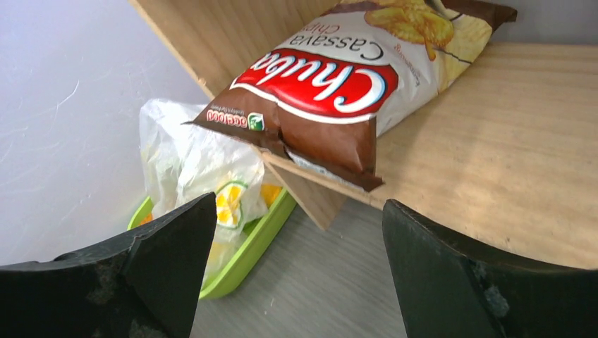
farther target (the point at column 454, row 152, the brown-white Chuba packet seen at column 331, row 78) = point at column 454, row 152
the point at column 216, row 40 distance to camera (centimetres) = 25.3
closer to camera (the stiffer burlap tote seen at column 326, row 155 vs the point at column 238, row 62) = not found
